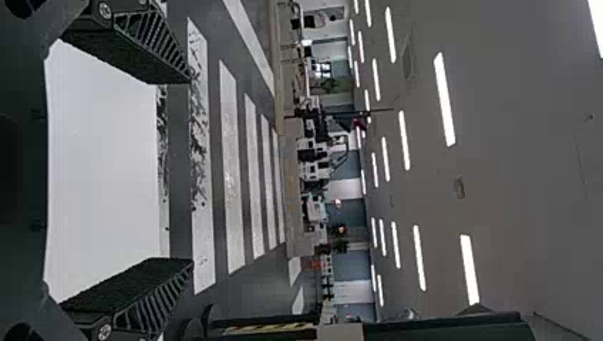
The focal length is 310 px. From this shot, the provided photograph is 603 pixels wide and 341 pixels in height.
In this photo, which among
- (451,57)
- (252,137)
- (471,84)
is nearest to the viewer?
(471,84)

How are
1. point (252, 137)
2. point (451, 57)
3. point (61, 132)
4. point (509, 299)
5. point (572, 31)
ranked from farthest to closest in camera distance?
point (252, 137) → point (451, 57) → point (509, 299) → point (572, 31) → point (61, 132)

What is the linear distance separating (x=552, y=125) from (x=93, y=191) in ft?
9.047

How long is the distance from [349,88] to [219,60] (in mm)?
10073

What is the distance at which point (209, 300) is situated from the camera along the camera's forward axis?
8.308ft

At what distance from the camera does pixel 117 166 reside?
49.3cm

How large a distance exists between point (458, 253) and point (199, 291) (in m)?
3.397

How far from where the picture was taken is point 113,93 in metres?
0.501

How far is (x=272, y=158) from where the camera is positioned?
5.837m

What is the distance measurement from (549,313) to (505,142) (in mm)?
1450

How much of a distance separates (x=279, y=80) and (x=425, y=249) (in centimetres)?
461.6

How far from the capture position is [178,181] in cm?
220.7

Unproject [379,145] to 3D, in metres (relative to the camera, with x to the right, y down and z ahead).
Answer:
(2.225, -0.722, 9.473)

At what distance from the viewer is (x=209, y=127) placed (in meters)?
2.893

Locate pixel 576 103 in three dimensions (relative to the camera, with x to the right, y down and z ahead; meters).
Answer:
(1.745, -0.428, 1.978)

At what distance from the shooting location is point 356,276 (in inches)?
536.93

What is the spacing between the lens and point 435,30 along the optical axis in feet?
14.156

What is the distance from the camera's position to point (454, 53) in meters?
3.774

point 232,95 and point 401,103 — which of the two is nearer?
point 232,95

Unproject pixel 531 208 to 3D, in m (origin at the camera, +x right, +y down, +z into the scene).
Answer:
(1.868, 0.325, 2.544)

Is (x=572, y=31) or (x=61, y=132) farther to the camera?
(x=572, y=31)

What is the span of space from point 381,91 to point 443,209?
15.159 ft

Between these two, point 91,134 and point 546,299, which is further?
point 546,299
